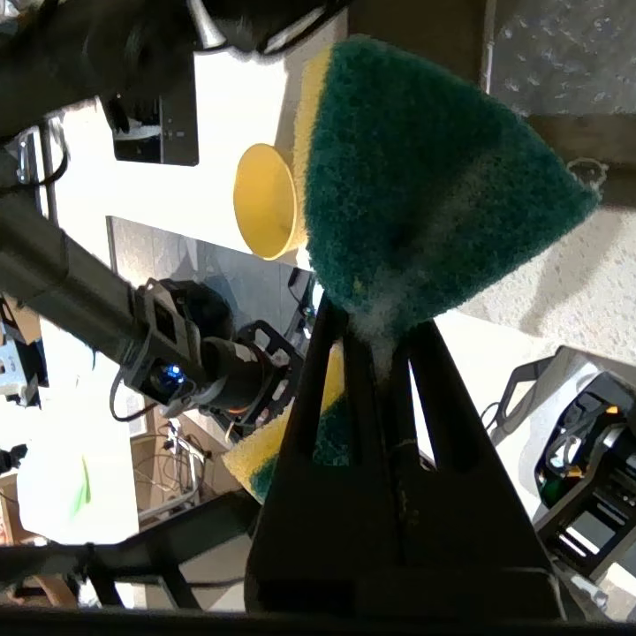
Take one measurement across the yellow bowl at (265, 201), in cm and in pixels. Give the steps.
True size: about 11.9 cm
Endpoints: (252, 146), (279, 257)
Size in pixels = sqrt((279 - 252)^2 + (257 - 146)^2) = 114 px
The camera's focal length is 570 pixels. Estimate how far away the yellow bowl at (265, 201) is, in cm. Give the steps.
Depth = focal length * true size / size in pixels = 570 * 11.9 / 114 = 59.5 cm
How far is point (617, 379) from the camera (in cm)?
100.9
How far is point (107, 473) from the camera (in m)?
1.509
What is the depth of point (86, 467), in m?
1.600
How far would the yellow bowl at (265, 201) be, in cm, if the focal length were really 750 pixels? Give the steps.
Depth = focal length * true size / size in pixels = 750 * 11.9 / 114 = 78.3 cm
